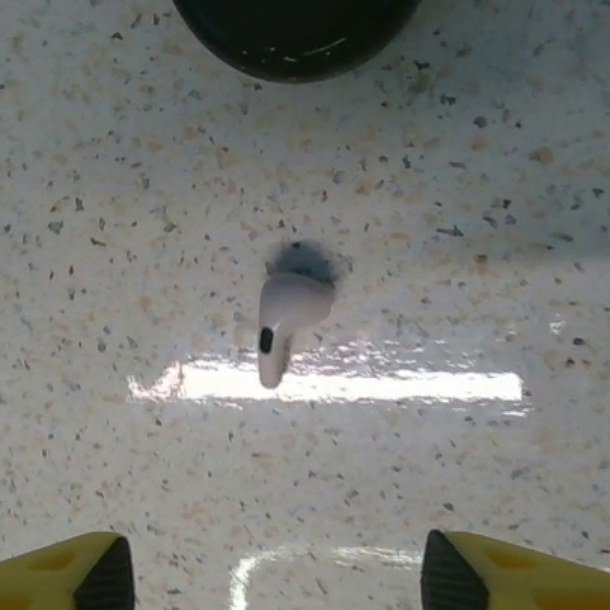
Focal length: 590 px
lateral move to align with the pale pink-white stemmed earbud at (285, 321): 0.2 centimetres to the right
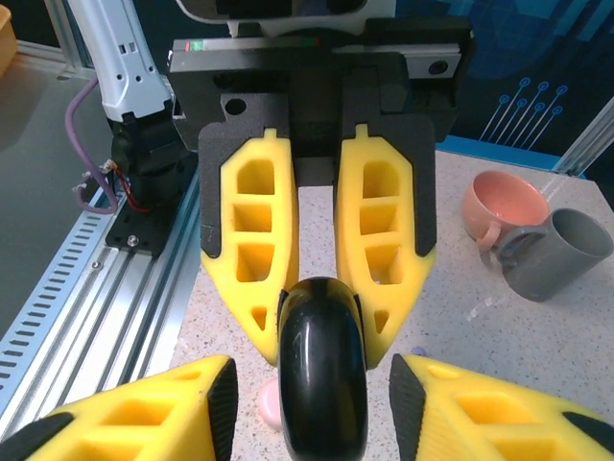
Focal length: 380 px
lateral move to align with the case: 0.2 centimetres to the right
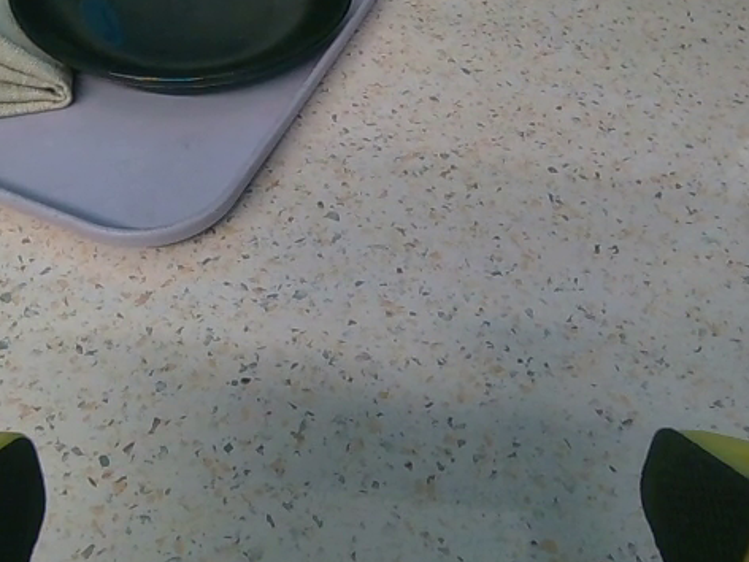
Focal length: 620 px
lateral move to align with the lilac tray at (157, 156): 6.7 centimetres to the left
